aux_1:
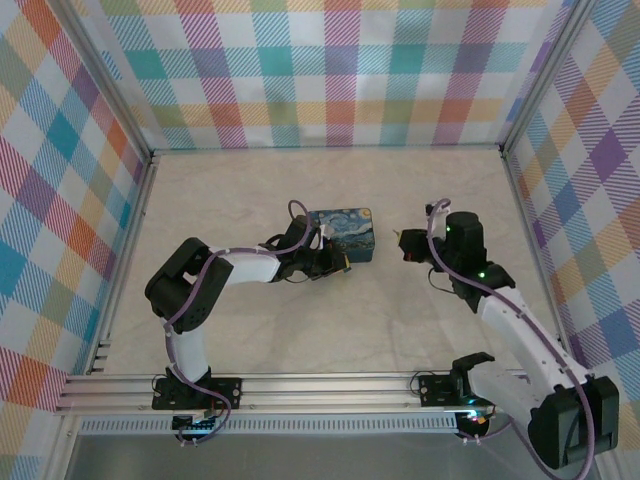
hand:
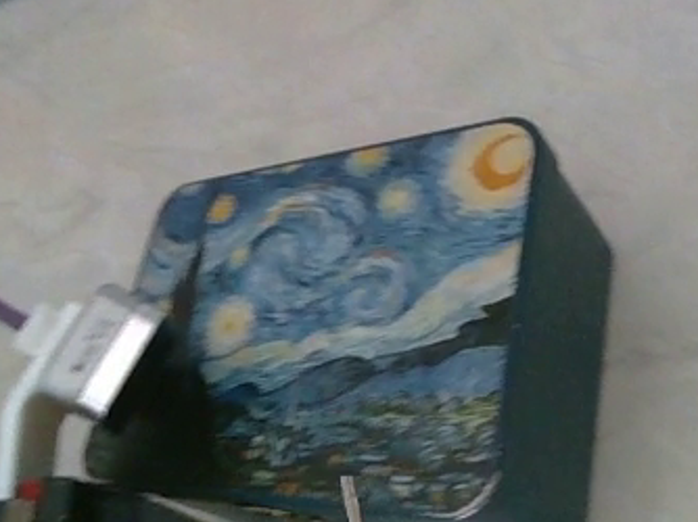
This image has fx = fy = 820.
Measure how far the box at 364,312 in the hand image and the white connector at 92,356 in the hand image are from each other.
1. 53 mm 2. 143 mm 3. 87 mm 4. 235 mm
3
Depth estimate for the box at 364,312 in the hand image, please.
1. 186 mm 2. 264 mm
2
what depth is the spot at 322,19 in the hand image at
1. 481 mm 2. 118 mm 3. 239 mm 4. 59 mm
1
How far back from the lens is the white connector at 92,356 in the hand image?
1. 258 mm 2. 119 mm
1
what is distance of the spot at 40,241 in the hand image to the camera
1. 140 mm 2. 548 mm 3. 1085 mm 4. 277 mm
2
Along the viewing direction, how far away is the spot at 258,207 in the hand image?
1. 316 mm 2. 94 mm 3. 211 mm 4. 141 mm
1
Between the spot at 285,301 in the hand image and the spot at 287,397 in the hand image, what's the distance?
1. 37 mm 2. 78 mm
1
